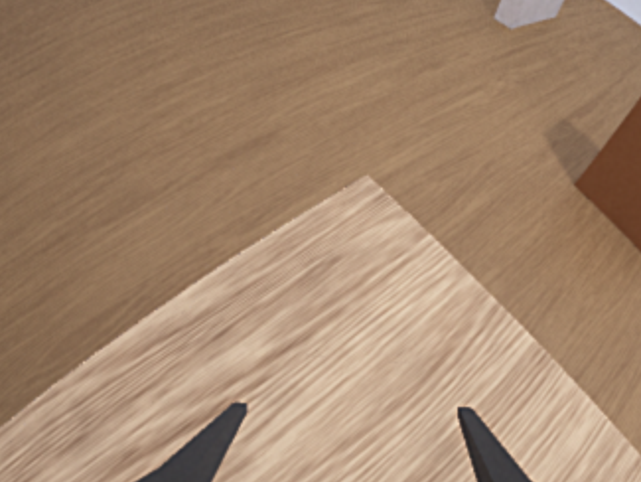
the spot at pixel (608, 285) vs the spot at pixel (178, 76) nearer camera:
the spot at pixel (608, 285)
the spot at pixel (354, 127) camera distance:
1.68 meters
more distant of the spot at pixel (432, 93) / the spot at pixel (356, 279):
the spot at pixel (432, 93)
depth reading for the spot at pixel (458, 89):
1.90 meters
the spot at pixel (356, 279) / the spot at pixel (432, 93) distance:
1.75 meters
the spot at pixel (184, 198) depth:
1.45 meters
